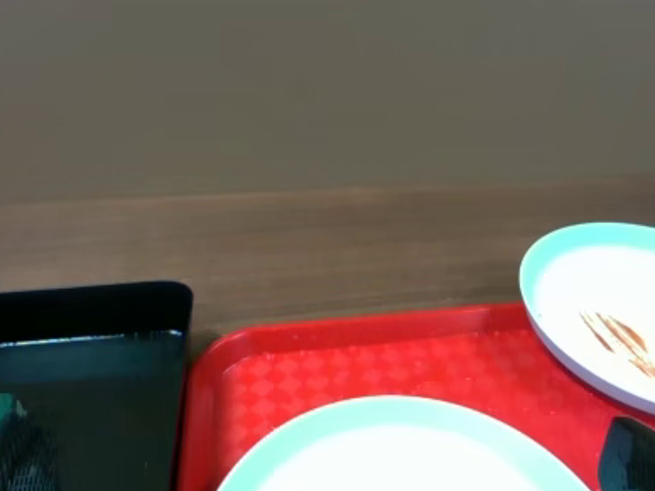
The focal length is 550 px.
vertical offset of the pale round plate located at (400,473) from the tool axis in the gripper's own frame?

15.6 centimetres down

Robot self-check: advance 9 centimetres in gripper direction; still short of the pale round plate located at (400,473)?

yep

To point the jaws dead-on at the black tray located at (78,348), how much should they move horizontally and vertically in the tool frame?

17.3 centimetres left and 15.2 centimetres down

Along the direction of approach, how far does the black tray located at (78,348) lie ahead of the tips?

23.9 centimetres

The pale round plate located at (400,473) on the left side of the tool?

nope

